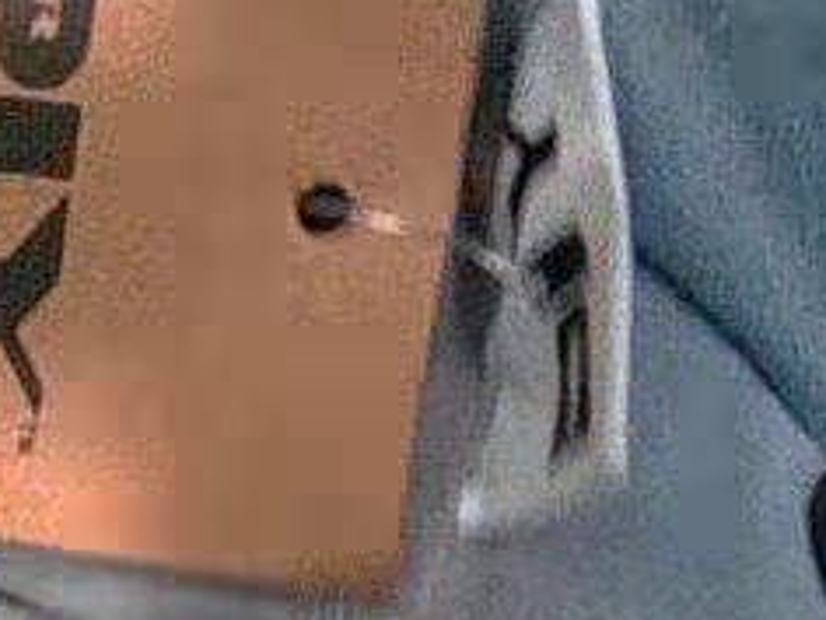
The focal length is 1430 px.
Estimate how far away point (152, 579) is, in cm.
8.8
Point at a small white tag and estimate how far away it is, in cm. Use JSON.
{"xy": [554, 450], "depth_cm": 8.4}
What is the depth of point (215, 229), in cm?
8.0
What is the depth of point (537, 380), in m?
0.085
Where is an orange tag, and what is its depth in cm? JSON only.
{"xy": [1, 50], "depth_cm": 7.9}
